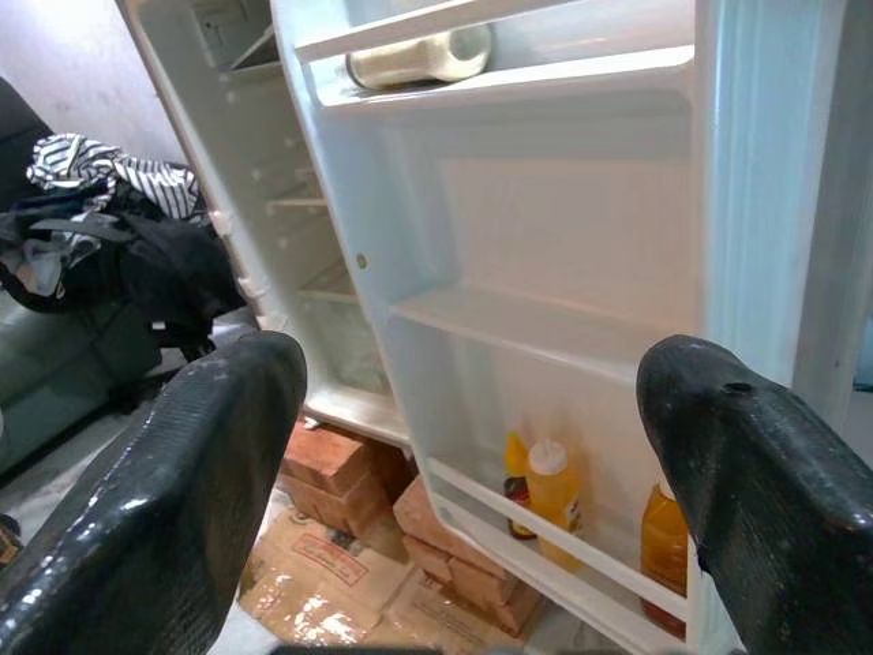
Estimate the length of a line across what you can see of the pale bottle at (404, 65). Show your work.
Real span ≈ 11.2 cm
Edge pixels: (351, 76), (492, 48)
Span in the image = sqrt((492 - 351)^2 + (76 - 48)^2) = 144 px
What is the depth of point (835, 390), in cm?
35.5
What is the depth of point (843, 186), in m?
0.292
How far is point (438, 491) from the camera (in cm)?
70.0
